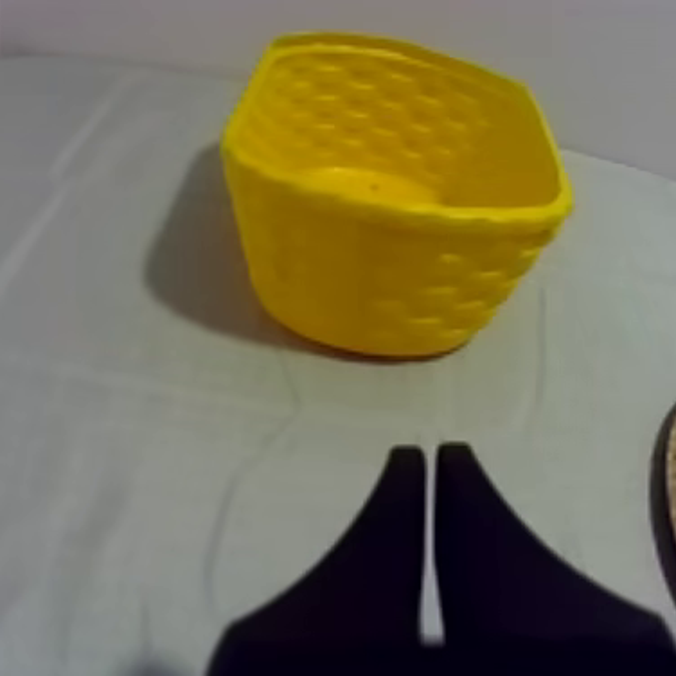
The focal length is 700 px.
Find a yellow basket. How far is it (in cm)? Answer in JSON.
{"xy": [464, 189], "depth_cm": 52.2}
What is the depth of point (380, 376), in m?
0.402
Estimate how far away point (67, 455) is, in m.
0.307
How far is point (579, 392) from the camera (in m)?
0.435
